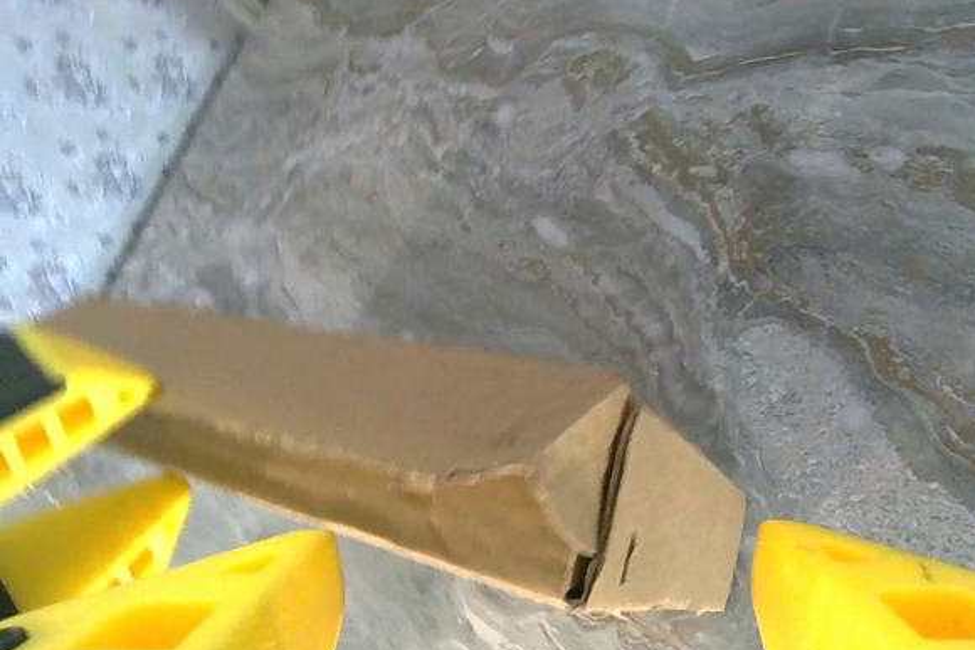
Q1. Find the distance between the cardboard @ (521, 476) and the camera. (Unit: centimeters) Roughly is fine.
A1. 14

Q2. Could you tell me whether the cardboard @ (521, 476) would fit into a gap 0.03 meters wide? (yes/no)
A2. no

